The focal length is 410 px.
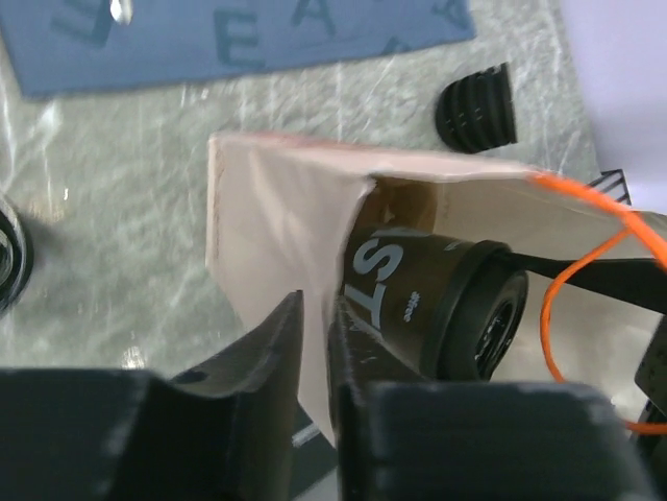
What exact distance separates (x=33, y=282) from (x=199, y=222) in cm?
13.1

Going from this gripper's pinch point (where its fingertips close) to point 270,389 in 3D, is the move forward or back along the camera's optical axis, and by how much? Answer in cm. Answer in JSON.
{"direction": "back", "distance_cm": 7.4}

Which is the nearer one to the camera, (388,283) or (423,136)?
(388,283)

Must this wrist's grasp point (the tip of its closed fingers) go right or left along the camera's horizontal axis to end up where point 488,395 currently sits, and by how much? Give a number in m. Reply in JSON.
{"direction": "right", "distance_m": 0.018}

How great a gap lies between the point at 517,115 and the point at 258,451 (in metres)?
0.618

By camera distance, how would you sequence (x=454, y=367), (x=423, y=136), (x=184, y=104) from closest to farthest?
1. (x=454, y=367)
2. (x=184, y=104)
3. (x=423, y=136)

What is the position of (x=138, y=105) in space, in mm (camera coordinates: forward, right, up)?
(339, -163, 123)

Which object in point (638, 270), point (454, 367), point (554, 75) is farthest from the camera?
point (554, 75)

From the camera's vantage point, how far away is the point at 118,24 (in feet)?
1.078

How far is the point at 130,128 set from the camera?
33.6cm

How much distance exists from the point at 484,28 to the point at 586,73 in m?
0.248

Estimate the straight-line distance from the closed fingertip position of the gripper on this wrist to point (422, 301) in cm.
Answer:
7.4

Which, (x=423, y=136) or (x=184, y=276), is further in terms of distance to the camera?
(x=423, y=136)

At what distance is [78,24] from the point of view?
0.314 m

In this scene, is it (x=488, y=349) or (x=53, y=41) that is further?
(x=53, y=41)

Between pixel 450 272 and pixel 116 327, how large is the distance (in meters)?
0.271

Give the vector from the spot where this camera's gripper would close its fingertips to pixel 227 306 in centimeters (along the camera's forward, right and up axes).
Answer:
(22.3, -8.9, -3.1)

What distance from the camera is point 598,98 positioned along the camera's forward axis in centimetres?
67.0

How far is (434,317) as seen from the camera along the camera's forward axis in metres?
0.196

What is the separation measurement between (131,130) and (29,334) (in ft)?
0.578

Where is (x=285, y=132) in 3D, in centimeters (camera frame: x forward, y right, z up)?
(40.2, -4.6, 11.9)

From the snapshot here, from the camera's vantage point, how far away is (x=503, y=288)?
0.199 metres

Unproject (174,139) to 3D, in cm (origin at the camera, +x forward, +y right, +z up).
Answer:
(35.3, -13.7, 9.9)

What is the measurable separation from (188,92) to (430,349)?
0.996ft

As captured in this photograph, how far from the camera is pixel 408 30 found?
475 millimetres

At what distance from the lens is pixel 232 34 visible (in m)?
0.375

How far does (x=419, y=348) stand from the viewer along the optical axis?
20.2 cm
